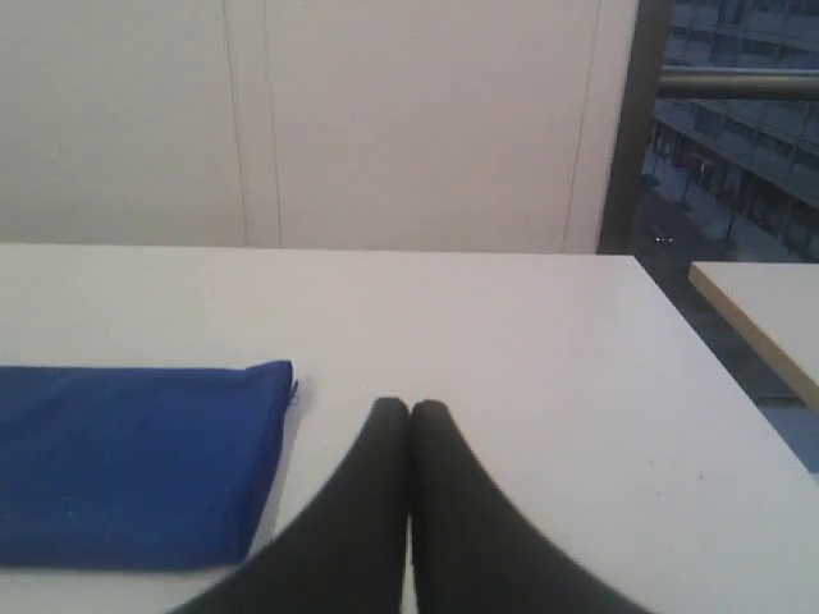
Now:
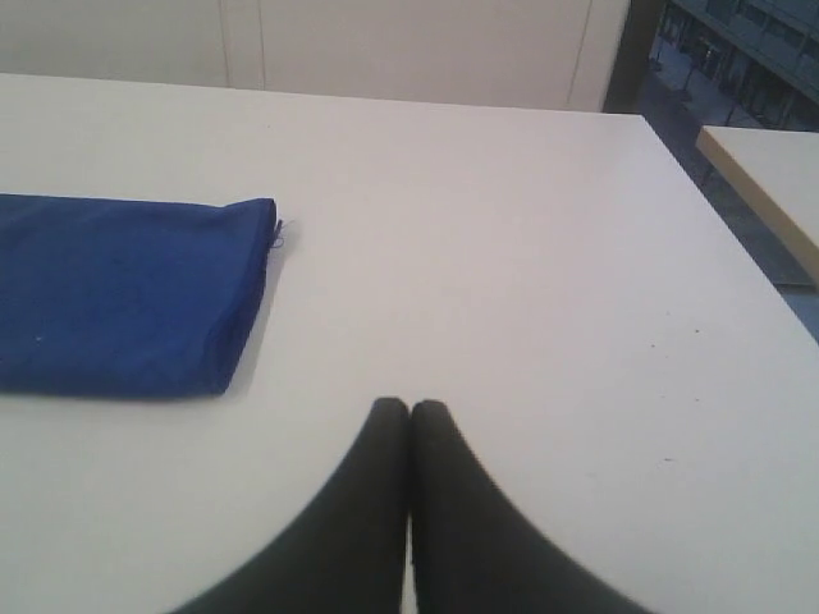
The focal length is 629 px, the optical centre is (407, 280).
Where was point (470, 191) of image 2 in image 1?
[474, 334]
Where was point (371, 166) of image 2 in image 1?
[381, 315]
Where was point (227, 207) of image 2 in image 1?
[247, 370]
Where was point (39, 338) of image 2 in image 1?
[73, 514]
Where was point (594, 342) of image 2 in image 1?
[601, 487]
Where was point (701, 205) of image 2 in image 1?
[697, 336]
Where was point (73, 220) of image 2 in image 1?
[106, 391]
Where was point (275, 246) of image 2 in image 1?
[292, 404]
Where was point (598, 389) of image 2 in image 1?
[607, 539]
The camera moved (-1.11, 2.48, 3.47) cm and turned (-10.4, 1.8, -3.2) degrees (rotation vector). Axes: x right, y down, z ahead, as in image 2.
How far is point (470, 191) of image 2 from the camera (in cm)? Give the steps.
Same point in image 1: (474, 334)
Lens distortion: small
Corrected for the turn = (474, 334) rotated by (10.4, -1.8, 3.2) degrees = (454, 223)
Disparity in y = 223 - 191 = 32 px
Pixels from centre = 223 - 280 = -57 px
Depth = (focal length × move down - pixels from centre × move ahead) / disparity = (629 × 2.48 - (-57) × 3.47) / 32 = (1559.92 - (-197.79)) / 32 = 1757.71 / 32 = 54.9 cm
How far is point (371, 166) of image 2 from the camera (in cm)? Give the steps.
Same point in image 1: (381, 315)
Lens distortion: small
Corrected for the turn = (381, 315) rotated by (10.4, -1.8, 3.2) degrees = (362, 198)
Disparity in y = 198 - 166 = 32 px
Pixels from centre = 198 - 280 = -82 px
Depth = (focal length × move down - pixels from centre × move ahead) / disparity = (629 × 2.48 - (-82) × 3.47) / 32 = (1559.92 - (-284.54)) / 32 = 1844.46 / 32 = 57.6 cm
